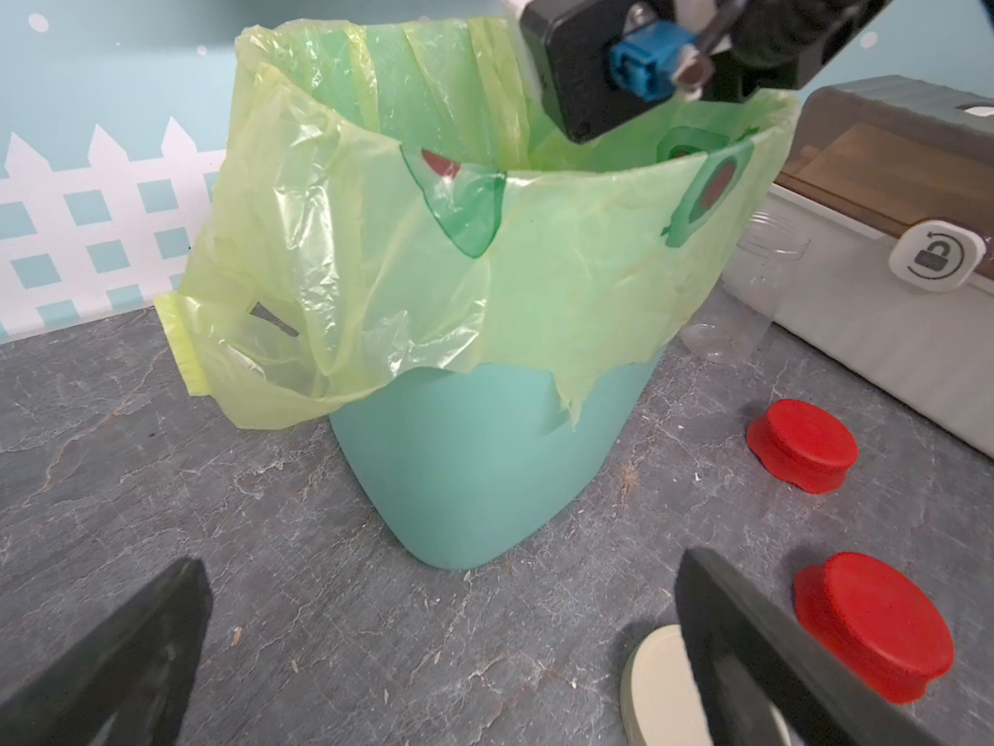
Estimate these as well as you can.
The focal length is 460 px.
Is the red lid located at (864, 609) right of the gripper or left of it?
right
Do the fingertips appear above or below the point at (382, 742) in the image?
above
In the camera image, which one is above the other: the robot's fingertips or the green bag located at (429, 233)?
the green bag located at (429, 233)
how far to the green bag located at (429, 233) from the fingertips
8.1 centimeters
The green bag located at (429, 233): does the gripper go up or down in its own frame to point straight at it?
up
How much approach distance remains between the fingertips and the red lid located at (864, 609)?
11.0 centimeters
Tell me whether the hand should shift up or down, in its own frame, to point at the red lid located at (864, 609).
down
